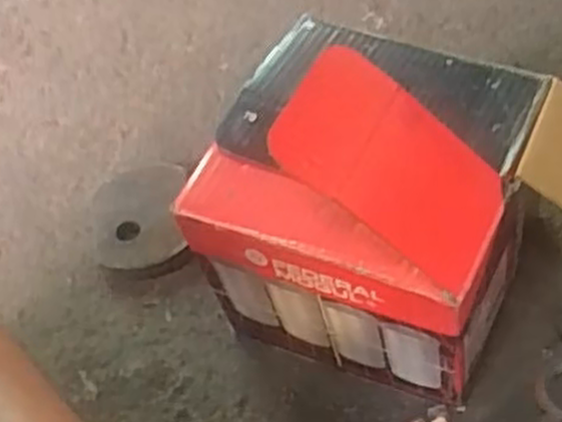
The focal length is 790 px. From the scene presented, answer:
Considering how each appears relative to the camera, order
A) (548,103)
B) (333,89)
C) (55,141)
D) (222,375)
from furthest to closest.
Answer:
(55,141)
(222,375)
(548,103)
(333,89)

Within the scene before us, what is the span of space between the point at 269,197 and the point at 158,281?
0.20m

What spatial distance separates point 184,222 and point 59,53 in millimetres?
431

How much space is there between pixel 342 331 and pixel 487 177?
149mm

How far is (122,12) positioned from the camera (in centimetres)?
91.7

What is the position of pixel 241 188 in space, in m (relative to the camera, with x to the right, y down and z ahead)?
(-0.023, -0.013, 0.529)

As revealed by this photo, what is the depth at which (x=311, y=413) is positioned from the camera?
1.946 feet

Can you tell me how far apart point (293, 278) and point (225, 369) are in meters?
0.15

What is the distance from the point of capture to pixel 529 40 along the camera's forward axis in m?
0.78

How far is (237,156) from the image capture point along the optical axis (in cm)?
54.7

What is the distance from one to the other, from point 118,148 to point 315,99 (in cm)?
37.7

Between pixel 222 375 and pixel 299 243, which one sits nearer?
pixel 299 243

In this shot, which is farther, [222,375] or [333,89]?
[222,375]

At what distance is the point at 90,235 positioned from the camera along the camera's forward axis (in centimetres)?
73.3

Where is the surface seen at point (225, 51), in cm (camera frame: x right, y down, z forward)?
(-5.2, -16.2, 86.3)

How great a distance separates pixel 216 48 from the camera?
866mm

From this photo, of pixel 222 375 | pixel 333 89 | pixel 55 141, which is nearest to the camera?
pixel 333 89

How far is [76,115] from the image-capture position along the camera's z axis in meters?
0.83

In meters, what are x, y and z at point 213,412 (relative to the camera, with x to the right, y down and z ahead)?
(-0.050, 0.154, 0.613)

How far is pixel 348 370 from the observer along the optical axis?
0.59m

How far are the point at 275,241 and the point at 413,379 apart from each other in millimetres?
149

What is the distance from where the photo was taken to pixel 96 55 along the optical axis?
87.8cm
